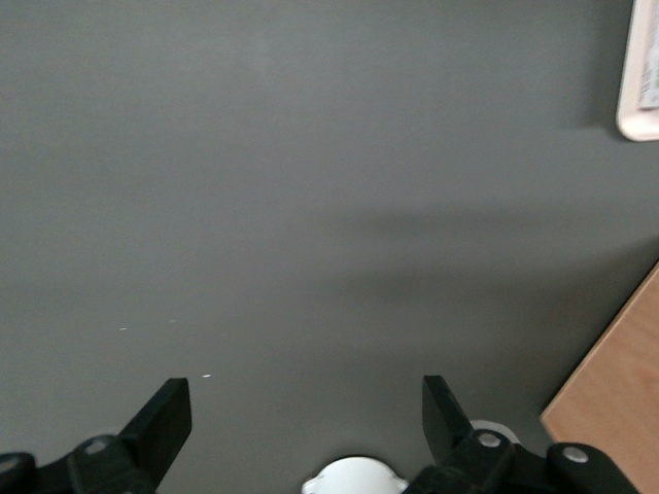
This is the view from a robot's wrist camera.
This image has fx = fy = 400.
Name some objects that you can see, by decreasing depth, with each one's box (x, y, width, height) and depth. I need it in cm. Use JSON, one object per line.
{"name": "brown wooden board", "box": [542, 264, 117, 230], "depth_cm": 54.1}
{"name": "white plastic tray", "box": [617, 0, 42, 141], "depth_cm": 49.7}

